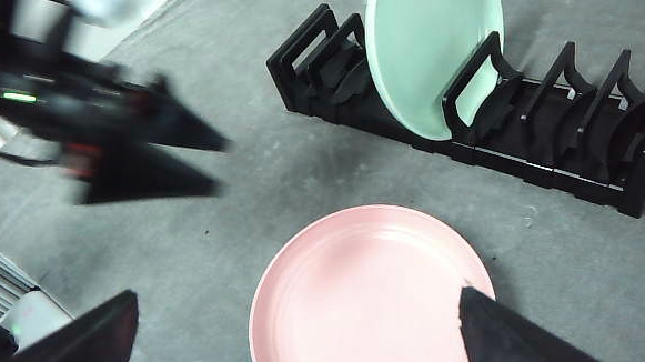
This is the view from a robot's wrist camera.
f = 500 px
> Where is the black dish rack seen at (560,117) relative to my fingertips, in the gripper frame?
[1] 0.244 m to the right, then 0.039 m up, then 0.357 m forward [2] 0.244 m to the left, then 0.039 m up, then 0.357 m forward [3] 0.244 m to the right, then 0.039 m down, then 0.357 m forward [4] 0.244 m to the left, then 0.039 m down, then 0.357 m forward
3
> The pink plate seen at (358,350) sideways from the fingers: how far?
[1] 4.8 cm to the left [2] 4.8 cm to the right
2
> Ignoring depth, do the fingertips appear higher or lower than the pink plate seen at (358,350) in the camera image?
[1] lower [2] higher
2
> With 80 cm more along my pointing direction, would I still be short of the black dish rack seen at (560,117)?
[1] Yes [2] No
2
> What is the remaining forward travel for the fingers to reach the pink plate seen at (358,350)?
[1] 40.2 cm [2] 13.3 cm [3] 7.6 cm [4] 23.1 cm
4
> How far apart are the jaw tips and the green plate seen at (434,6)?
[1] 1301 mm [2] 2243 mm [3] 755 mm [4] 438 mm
4
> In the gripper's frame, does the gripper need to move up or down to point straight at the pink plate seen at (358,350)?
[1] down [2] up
1
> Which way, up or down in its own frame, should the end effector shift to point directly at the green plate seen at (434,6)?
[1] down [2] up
2
